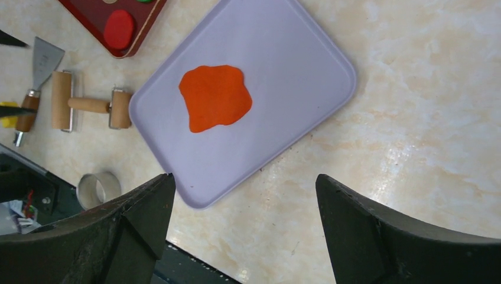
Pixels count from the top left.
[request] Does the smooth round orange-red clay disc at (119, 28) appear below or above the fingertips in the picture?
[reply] above
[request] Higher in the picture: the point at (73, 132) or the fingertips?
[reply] the point at (73, 132)
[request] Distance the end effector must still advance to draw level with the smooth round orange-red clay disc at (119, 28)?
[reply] 34.1 cm
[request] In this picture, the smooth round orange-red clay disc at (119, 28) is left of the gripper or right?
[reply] left
